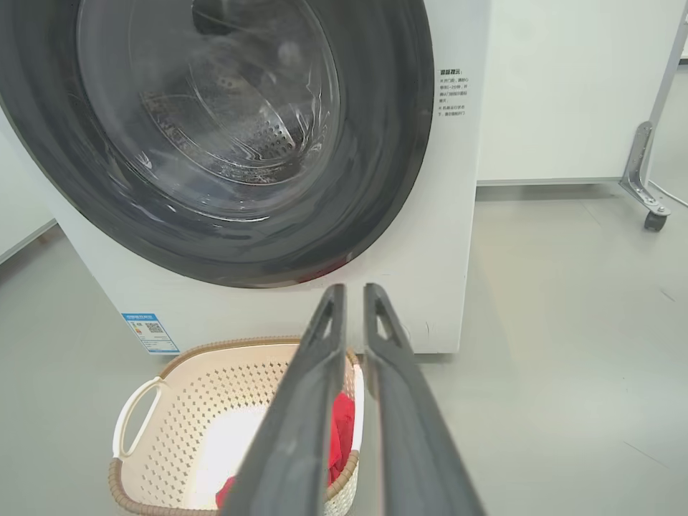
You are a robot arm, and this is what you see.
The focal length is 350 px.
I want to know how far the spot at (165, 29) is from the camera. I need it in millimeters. 410mm
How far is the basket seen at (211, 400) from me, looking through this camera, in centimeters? 52.0cm
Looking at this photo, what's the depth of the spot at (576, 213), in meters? 0.999m
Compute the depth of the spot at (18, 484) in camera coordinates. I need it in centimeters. 52.9cm
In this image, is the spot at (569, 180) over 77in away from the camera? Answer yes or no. no
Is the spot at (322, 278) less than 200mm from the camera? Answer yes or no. no
